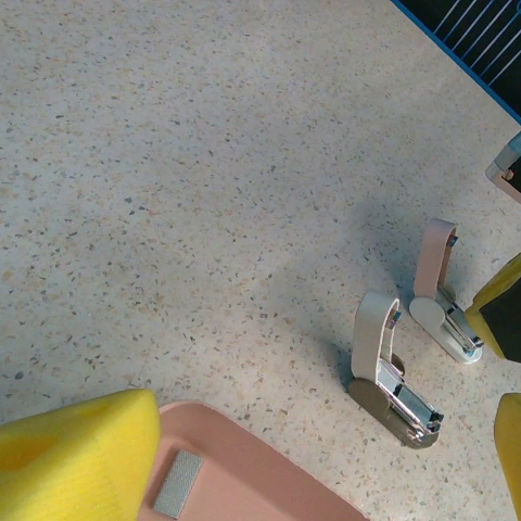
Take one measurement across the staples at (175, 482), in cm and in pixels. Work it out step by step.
True span ≈ 1.2 cm
Edge pixels: (167, 479), (190, 489)
Apparent span = √((190 - 167)² + (489 - 479)²) = 25 px
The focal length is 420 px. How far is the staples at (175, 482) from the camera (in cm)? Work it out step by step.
Depth = focal length · true span / apparent span = 420 · 1.2 / 25 = 20.2 cm
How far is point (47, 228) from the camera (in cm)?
22.0
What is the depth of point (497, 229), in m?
0.42
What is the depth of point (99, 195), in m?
0.24
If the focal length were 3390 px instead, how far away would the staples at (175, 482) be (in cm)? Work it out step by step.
Depth = focal length · true span / apparent span = 3390 · 1.2 / 25 = 162.7 cm
